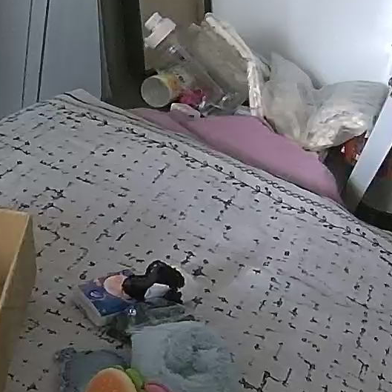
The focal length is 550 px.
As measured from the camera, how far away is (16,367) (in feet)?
1.467

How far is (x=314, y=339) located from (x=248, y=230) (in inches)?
7.28

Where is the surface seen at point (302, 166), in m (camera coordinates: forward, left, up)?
(0.885, -0.173, 0.052)

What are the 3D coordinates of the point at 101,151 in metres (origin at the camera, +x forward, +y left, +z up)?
(0.762, 0.128, 0.063)

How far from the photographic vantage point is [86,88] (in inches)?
58.51

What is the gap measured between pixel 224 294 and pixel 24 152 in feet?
1.087

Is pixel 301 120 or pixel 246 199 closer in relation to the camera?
pixel 246 199

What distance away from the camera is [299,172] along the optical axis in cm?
87.6

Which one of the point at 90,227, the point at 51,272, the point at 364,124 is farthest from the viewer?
the point at 364,124

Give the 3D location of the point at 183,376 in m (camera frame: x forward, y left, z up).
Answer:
(0.411, 0.007, -0.138)

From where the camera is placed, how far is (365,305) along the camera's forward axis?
0.641m

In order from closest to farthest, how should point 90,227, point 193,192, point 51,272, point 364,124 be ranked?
point 51,272, point 90,227, point 193,192, point 364,124

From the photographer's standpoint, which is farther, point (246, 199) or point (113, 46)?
point (113, 46)

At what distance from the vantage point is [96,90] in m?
1.480

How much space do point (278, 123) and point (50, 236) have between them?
20.33 inches

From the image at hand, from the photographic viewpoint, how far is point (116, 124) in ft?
2.734

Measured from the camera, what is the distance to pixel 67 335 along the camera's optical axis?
0.491 metres

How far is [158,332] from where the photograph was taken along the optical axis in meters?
0.433

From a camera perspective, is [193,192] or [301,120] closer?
[193,192]

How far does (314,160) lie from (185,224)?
324 mm

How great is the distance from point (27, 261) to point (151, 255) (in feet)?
0.589

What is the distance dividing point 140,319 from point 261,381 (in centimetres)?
12.9

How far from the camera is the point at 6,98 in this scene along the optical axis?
160.7 cm
